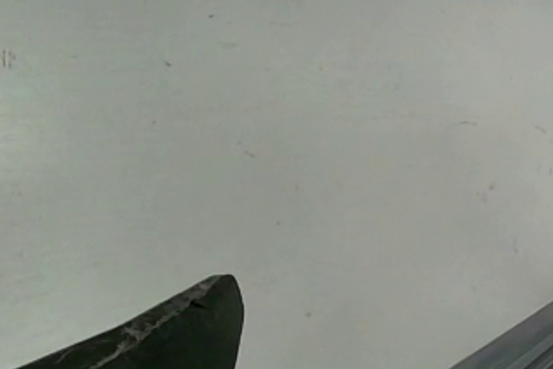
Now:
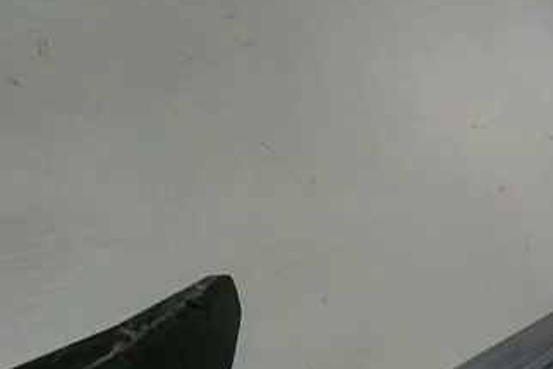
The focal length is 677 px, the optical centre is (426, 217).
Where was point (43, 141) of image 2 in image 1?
[9, 160]
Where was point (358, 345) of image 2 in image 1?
[342, 358]
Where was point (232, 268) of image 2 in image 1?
hidden
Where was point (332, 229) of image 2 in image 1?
[317, 238]
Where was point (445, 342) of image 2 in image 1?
[431, 348]
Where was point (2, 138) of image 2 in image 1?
out of view
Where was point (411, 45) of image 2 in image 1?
[401, 39]
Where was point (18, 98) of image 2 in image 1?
out of view
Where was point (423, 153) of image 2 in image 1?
[412, 153]
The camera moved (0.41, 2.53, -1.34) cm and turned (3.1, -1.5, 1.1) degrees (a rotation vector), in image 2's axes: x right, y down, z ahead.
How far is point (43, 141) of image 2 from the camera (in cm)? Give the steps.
Match in image 1: (9, 160)
Lens distortion: too large to triangulate
Depth by eye ≈ 26.1 cm
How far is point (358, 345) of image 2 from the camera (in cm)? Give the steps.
Match in image 1: (342, 358)
Lens distortion: small
With the camera's turn undone = (342, 358) rotated by (-3.1, 1.5, -1.1) degrees = (362, 398)
Shift in y = 398 - 345 = 53 px
Pixels from centre = 398 - 217 = 181 px
Depth = (focal length × move down - pixels from centre × move ahead) / shift = (677 × 2.53 - 181 × (-1.34)) / 53 = (1712.81 - (-242.54)) / 53 = 1955.35 / 53 = 36.9 cm
